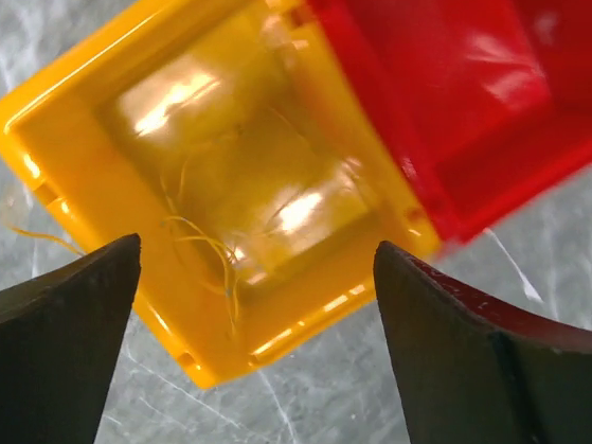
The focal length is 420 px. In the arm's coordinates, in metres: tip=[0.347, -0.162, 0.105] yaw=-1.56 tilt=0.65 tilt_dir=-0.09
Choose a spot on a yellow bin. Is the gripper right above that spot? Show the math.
Yellow bin: pixel (202, 127)
Spot straight below the gripper: (252, 193)
Error right in the picture ≈ -0.027 m
Error up in the picture ≈ 0.037 m
Picture right, in the arm's axes = (cos(yaw), sin(yaw)) = (cos(-1.56), sin(-1.56)) = (0.011, -1.000)
Picture up, in the arm's axes = (-sin(yaw), cos(yaw)) = (1.000, 0.011)
Move = error right × picture right + error up × picture up = -0.027 × (0.011, -1.000) + 0.037 × (1.000, 0.011) = (0.037, 0.027) m
Goal = tip + move = (0.347, -0.162) + (0.037, 0.027) = (0.384, -0.135) m
Length of the move = √(0.037² + 0.027²) = 0.046 m
Lined up (within 0.02 m)? 0.046 ≥ 0.02, so no
